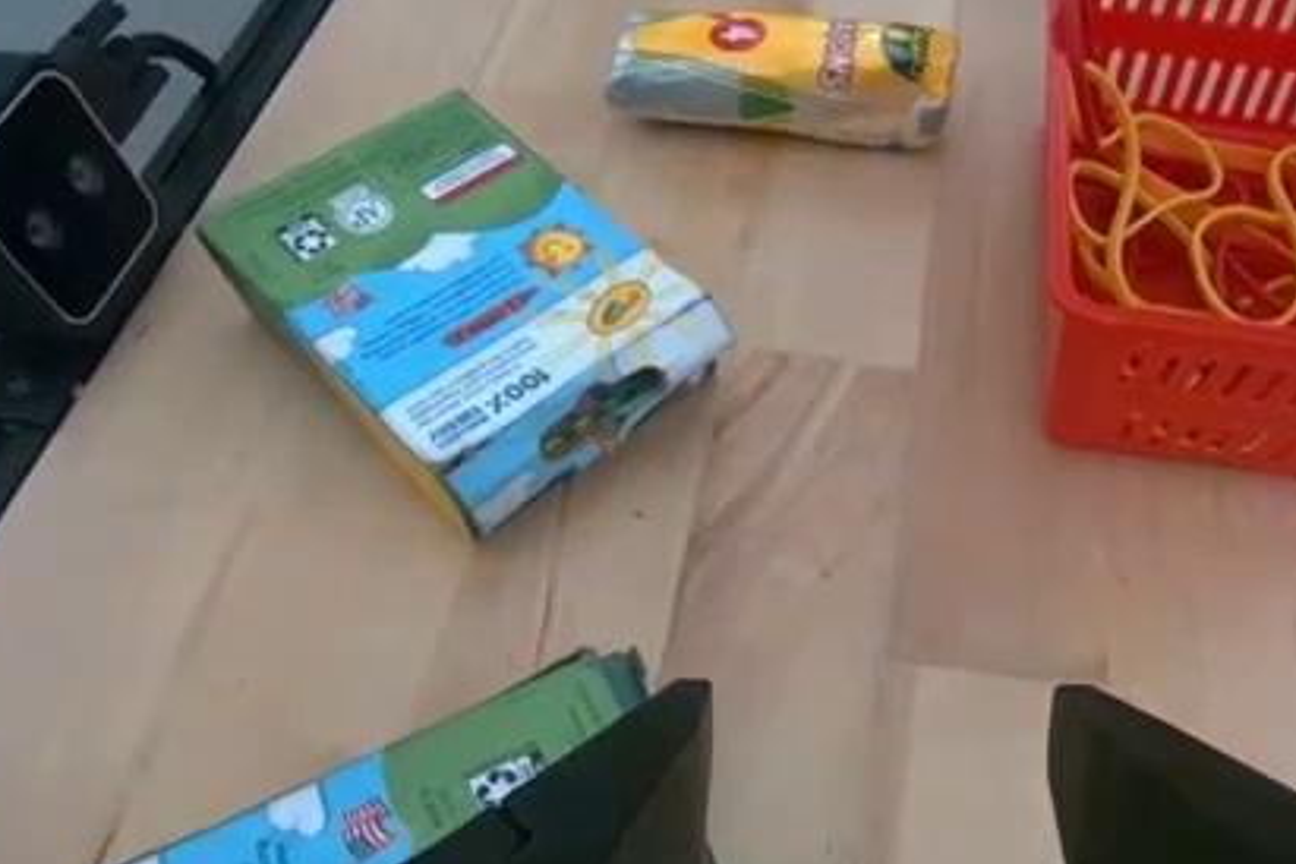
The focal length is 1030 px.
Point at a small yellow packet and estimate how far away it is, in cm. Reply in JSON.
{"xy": [837, 80], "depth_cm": 27.6}
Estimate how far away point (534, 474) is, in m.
0.216
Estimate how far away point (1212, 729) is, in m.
0.209
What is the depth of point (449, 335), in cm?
21.8
